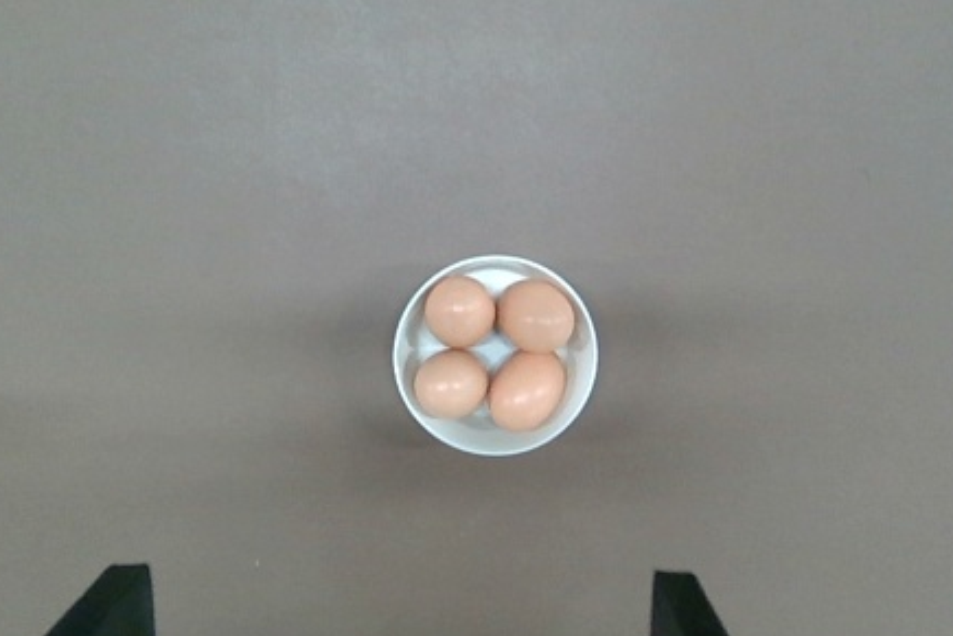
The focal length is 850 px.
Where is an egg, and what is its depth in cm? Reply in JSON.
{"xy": [526, 391], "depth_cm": 50.1}
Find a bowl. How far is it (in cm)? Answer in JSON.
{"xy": [476, 435], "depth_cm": 51.4}
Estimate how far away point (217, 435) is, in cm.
55.0
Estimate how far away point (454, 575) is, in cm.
56.8
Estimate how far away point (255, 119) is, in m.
0.526
